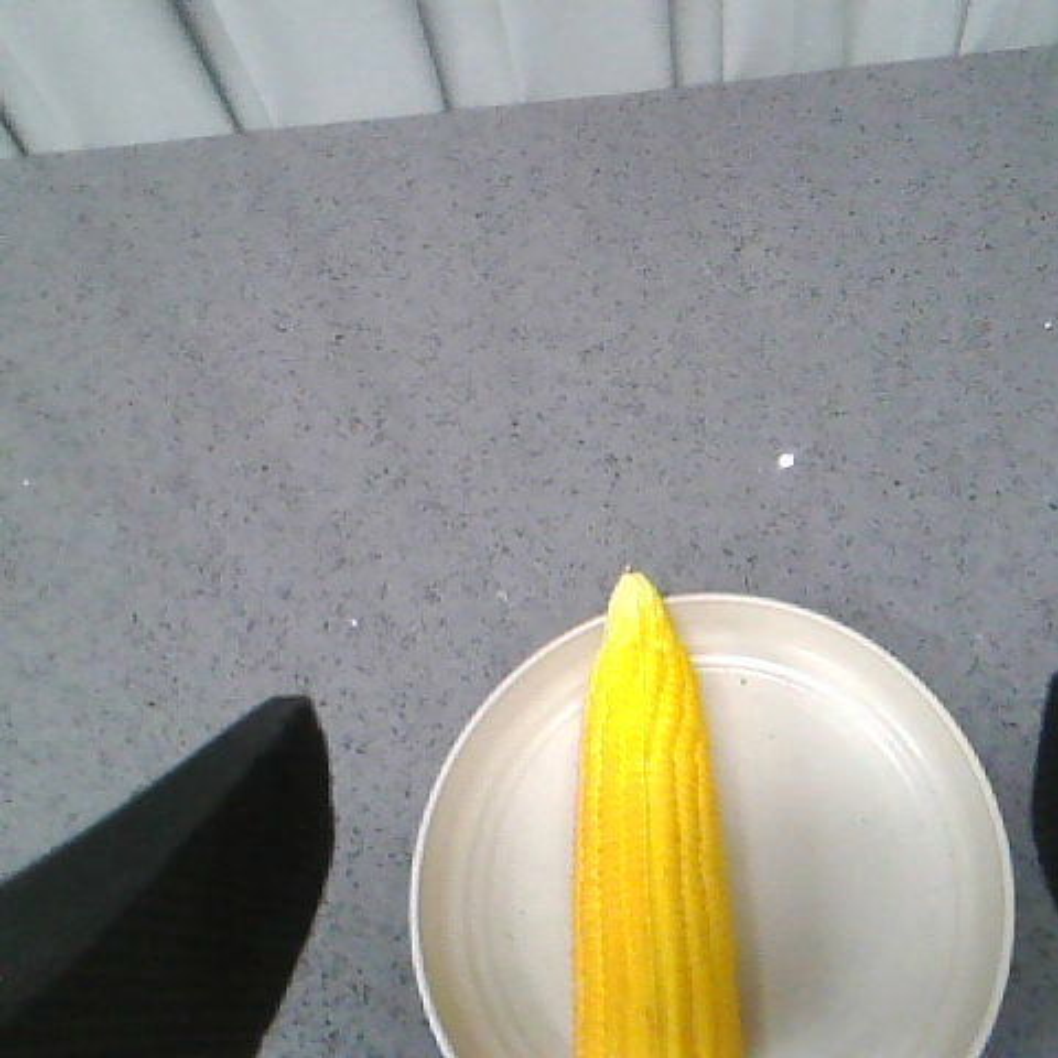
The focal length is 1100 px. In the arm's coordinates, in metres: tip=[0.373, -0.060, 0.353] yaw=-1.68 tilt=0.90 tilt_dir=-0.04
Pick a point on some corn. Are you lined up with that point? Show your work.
Corn: at (653, 931)
Where the gripper would land if it went straight down: (731, 988)
Error right in the picture ≈ -0.023 m
Error up in the picture ≈ 0.015 m
Picture right, in the arm's axes = (cos(yaw), sin(yaw)) = (cos(-1.68), sin(-1.68)) = (-0.109, -0.994)
Picture up, in the arm's axes = (-sin(yaw), cos(yaw)) = (0.994, -0.109)
Move = error right · picture right + error up · picture up = -0.023 · (-0.109, -0.994) + 0.015 · (0.994, -0.109) = (0.017, 0.021) m
Target = tip + move = (0.373, -0.060) + (0.017, 0.021) = (0.390, -0.039) m
Length of the move = √(0.017² + 0.021²) = 0.027 m
Lined up (within 0.02 m)? 0.027 ≥ 0.02, so no
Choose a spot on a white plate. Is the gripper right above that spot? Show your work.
White plate: at (865, 827)
Where the gripper would land if it went straight down: (731, 988)
Error right in the picture ≈ 0.047 m
Error up in the picture ≈ 0.053 m
Picture right, in the arm's axes = (cos(yaw), sin(yaw)) = (cos(-1.68), sin(-1.68)) = (-0.109, -0.994)
Picture up, in the arm's axes = (-sin(yaw), cos(yaw)) = (0.994, -0.109)
Move = error right · picture right + error up · picture up = 0.047 · (-0.109, -0.994) + 0.053 · (0.994, -0.109) = (0.048, -0.052) m
Target = tip + move = (0.373, -0.060) + (0.048, -0.052) = (0.421, -0.112) m
Length of the move = √(0.048² + (-0.052)²) = 0.071 m
Lined up (within 0.02 m)? 0.071 ≥ 0.02, so no
